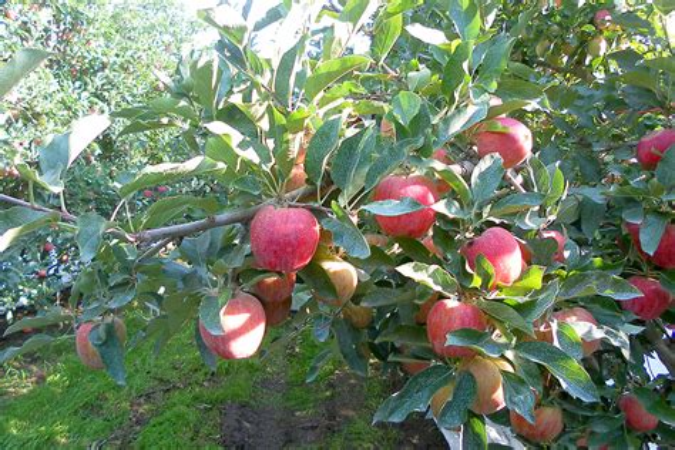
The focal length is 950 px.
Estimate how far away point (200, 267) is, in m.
1.141
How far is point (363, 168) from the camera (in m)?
1.018
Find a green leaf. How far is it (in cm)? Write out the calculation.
Pixel: (170, 174)
Edge pixels: (120, 188), (221, 163)
Apparent size = √((221 - 120)² + (188 - 163)²) = 104 px
True size ≈ 10.8 cm
Depth = focal length × true size / apparent size = 950 × 10.8 / 104 = 98.7 cm
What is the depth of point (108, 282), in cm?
116.6
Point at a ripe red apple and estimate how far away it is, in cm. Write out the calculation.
Pixel: (284, 238)
Edge pixels: (251, 247), (318, 229)
Apparent size = √((318 - 251)² + (247 - 229)²) = 69 px
True size ≈ 7.3 cm
Depth = focal length × true size / apparent size = 950 × 7.3 / 69 = 100.5 cm
